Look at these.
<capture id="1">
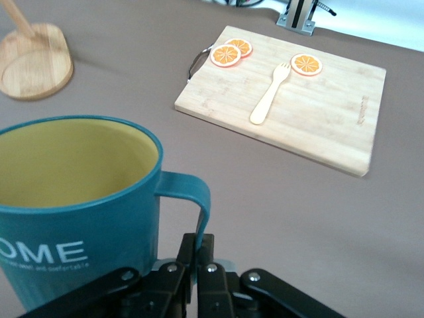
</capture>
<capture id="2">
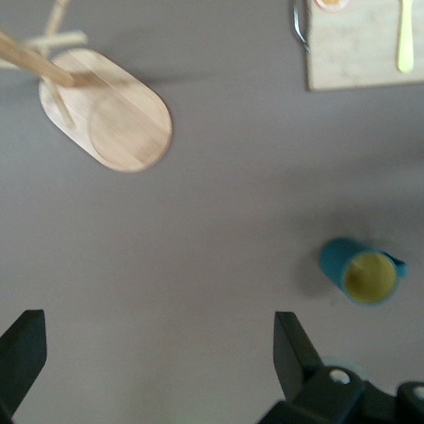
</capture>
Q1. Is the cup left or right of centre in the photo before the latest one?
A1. Left

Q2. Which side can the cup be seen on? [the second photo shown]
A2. Right

